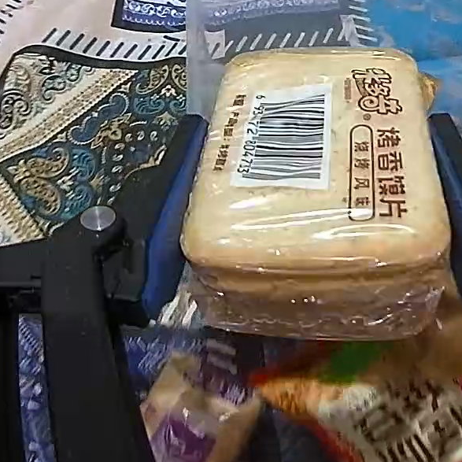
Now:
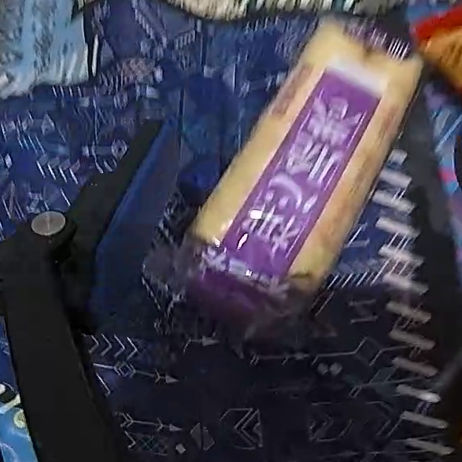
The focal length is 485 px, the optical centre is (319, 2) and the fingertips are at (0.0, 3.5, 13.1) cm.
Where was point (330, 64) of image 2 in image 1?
[172, 408]
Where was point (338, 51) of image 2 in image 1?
[178, 397]
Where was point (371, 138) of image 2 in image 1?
out of view
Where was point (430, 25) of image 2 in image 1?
[264, 374]
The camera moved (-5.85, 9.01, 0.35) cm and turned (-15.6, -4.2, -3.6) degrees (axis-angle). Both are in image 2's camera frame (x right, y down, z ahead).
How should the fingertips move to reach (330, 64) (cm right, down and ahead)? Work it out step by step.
Same point in image 1: (172, 408)
Lens distortion: too large to triangulate
Depth: about 16.8 cm
Right of the camera = (x - centre x) * depth / focal length = (330 - 319) * 16.8 / 485 = 0.4 cm
Down from the camera = (y - centre y) * depth / focal length = (64 - 2) * 16.8 / 485 = 2.1 cm
Offset = (right, down, depth) - fingertips = (0.4, 2.1, 16.8) - (0.0, 3.5, 13.1) = (0.4, -1.4, 3.7) cm
If I closed now, would that point be between the fingertips? no
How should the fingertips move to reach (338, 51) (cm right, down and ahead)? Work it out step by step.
Same point in image 1: (178, 397)
Lens distortion: too large to triangulate
Depth: about 17.1 cm
Right of the camera = (x - centre x) * depth / focal length = (338 - 319) * 17.1 / 485 = 0.7 cm
Down from the camera = (y - centre y) * depth / focal length = (51 - 2) * 17.1 / 485 = 1.7 cm
Offset = (right, down, depth) - fingertips = (0.7, 1.7, 17.1) - (0.0, 3.5, 13.1) = (0.7, -1.8, 4.0) cm
If I closed now, would that point be between the fingertips? no
